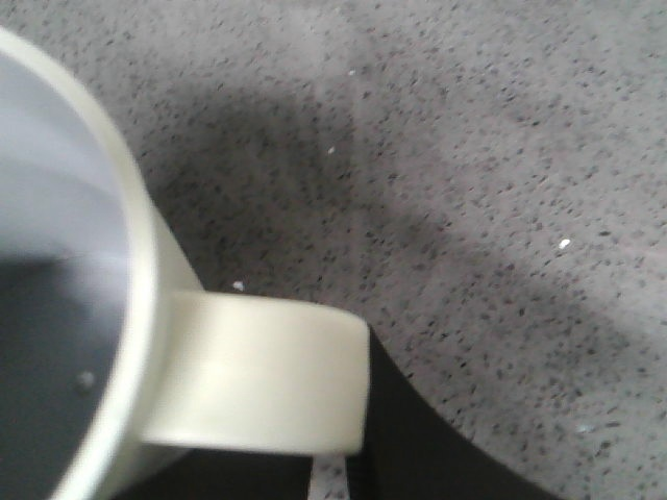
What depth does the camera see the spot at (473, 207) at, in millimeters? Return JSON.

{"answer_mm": 188}

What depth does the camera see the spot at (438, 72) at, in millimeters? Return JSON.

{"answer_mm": 212}

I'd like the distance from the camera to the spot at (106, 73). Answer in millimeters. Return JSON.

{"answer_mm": 214}

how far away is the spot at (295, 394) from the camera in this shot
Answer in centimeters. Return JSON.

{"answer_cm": 7.2}

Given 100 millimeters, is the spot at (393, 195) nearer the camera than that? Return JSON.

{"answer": false}

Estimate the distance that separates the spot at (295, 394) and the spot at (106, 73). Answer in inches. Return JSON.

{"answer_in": 7.4}

